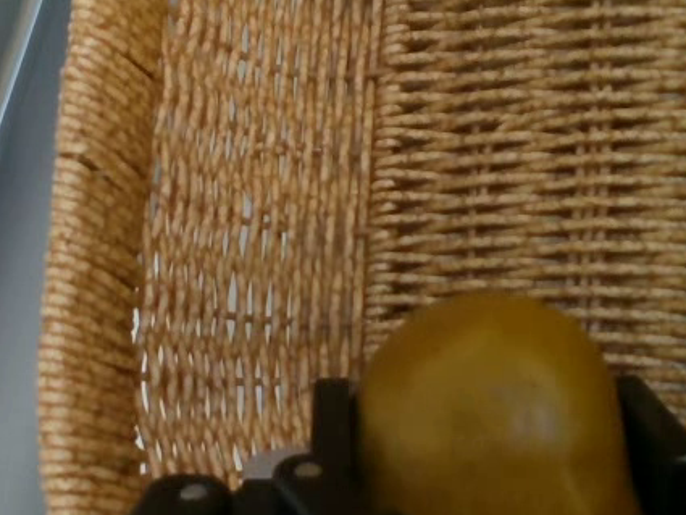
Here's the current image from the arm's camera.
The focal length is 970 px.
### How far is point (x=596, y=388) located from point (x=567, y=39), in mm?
108 mm

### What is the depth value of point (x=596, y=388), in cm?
15.9 cm

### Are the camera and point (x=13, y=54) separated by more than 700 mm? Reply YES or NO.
NO

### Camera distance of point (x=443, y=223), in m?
0.237 m

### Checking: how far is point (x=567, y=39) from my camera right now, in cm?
23.7 cm

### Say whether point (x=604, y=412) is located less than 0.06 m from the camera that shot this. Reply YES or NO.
NO

